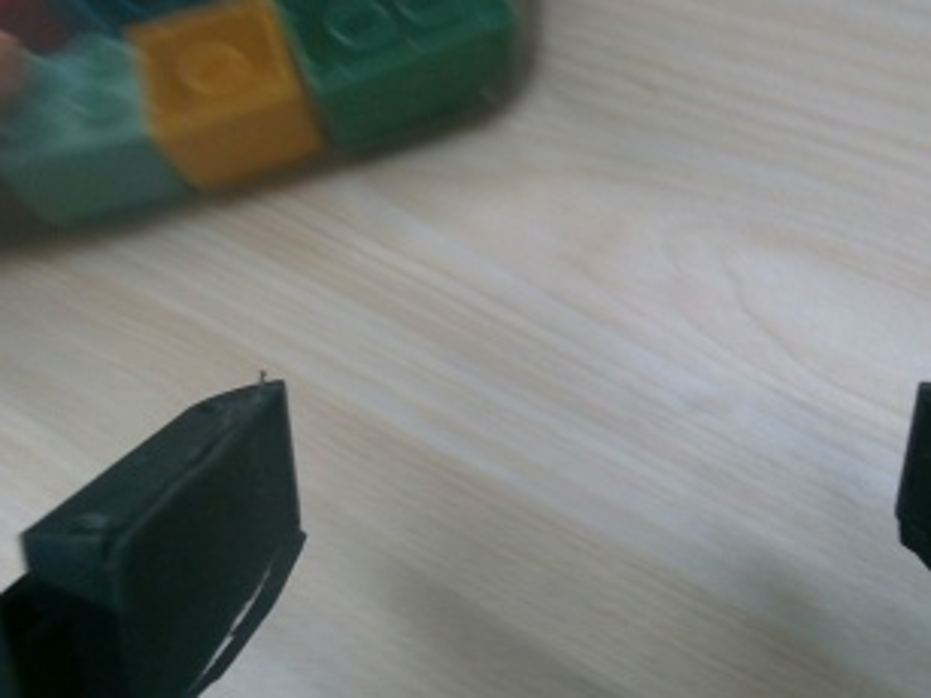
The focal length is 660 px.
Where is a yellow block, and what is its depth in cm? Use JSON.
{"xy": [228, 113], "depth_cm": 13.8}
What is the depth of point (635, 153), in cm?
16.3
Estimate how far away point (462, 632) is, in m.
0.114
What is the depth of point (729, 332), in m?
0.139
